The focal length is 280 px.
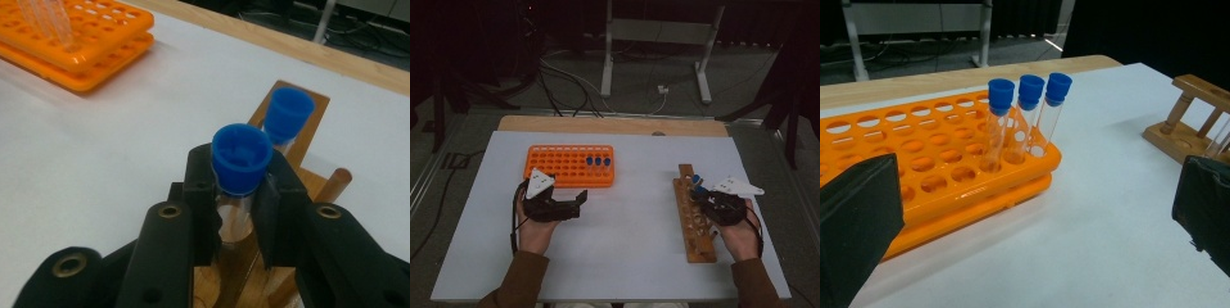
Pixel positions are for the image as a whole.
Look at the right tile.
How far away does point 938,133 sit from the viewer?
23.2 cm

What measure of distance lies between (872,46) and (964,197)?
6.751 feet

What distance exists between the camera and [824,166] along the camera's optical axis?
0.19 metres

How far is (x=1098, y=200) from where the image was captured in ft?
0.90

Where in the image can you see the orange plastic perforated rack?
(902, 160)

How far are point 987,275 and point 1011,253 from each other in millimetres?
26

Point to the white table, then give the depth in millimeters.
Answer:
(1097, 225), 250 millimeters

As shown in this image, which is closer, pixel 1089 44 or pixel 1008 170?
pixel 1008 170

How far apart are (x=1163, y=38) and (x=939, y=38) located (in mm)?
1597

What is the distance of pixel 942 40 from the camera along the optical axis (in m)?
2.11

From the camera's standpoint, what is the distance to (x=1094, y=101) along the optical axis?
1.408 feet

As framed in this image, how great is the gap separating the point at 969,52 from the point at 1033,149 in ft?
6.66

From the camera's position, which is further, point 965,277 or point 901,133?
point 901,133

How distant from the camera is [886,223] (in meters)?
0.07

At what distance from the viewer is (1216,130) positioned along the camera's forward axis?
42.1 cm

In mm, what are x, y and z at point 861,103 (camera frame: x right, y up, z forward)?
(-216, 67, 356)

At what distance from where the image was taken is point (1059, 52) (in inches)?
93.41

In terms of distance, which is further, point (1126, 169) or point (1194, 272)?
point (1126, 169)

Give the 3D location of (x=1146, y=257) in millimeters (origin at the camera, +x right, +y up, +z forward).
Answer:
(99, -85, 233)
